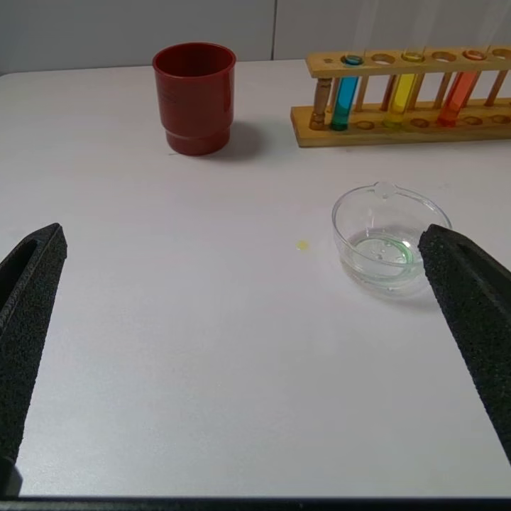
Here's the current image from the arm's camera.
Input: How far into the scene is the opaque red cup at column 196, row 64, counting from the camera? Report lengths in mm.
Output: 484 millimetres.
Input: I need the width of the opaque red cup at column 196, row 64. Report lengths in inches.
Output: 2.9 inches.
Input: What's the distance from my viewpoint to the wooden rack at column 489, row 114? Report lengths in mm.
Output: 496 millimetres.
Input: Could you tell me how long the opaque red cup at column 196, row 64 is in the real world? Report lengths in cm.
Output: 11.5 centimetres.
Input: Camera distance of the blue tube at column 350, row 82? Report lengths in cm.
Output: 44.9 centimetres.
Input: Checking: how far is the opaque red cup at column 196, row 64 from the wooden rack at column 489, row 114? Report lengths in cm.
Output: 32.4 centimetres.
